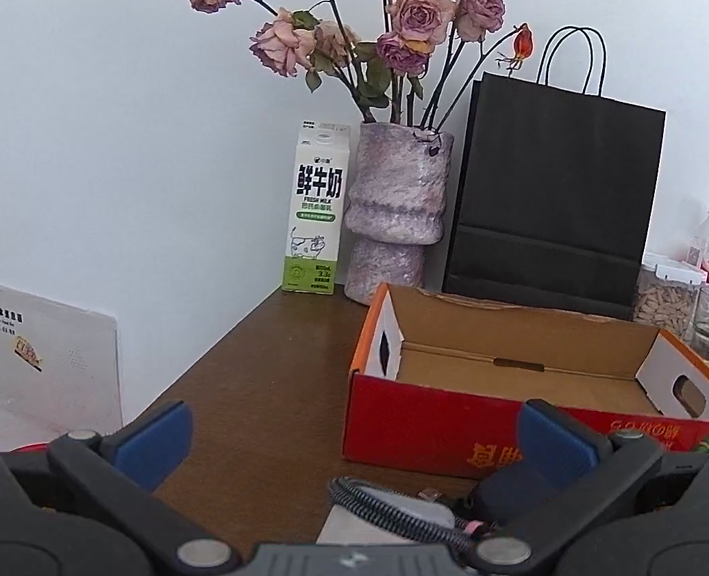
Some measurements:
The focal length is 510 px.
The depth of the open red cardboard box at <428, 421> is 31.7 cm.
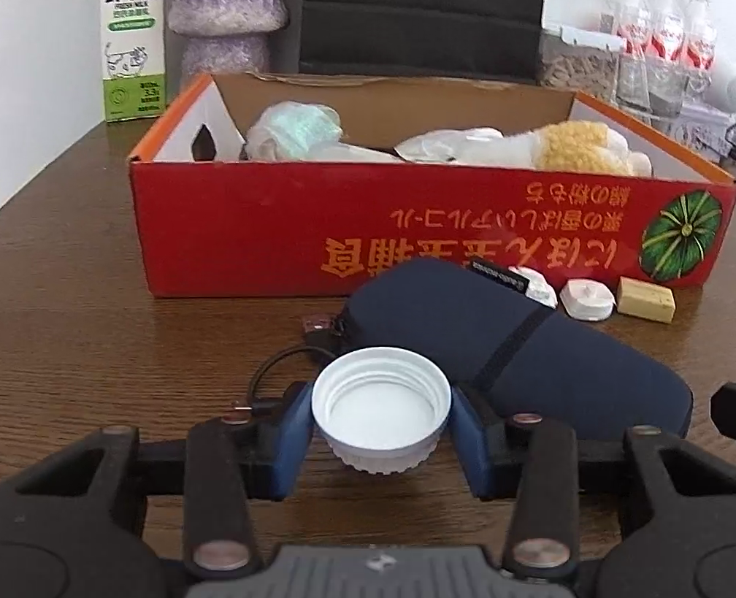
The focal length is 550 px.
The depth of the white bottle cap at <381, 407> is 14.2 cm.
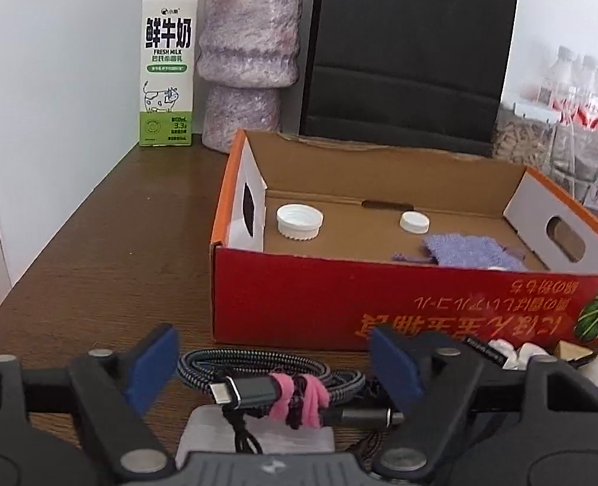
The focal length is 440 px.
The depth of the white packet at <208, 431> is 20.4 cm.
